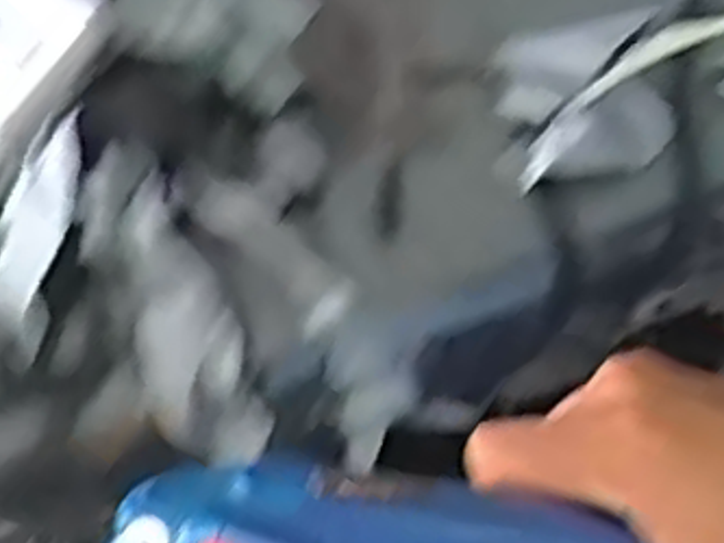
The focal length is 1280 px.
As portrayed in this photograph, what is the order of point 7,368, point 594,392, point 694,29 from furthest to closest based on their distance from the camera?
1. point 694,29
2. point 7,368
3. point 594,392

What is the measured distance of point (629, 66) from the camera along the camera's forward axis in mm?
499

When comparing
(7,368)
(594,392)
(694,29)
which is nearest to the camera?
(594,392)

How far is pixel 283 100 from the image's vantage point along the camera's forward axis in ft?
1.606

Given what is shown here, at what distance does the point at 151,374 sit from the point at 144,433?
21 mm

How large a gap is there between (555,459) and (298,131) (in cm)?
18.8

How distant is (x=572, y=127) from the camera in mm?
483

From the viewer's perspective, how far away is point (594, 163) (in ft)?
1.558

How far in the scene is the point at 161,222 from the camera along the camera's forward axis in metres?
0.457

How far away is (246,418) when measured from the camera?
1.483ft

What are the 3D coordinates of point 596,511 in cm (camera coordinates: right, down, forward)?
(6.2, 6.4, 34.1)

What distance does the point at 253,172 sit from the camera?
1.571 ft

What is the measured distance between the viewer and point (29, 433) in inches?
17.54

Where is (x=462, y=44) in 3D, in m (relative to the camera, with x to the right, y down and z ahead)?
(0.112, -0.256, 1.447)

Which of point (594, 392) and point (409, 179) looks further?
point (409, 179)

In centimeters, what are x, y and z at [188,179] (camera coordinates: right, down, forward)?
(-6.4, -3.4, 46.9)

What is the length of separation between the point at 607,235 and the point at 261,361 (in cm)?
14.2

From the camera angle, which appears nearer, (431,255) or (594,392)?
(594,392)

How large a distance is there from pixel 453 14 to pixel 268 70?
3.143ft

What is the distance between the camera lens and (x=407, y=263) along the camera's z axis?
0.486 metres

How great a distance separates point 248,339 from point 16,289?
0.278ft

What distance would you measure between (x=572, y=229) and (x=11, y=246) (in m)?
0.208
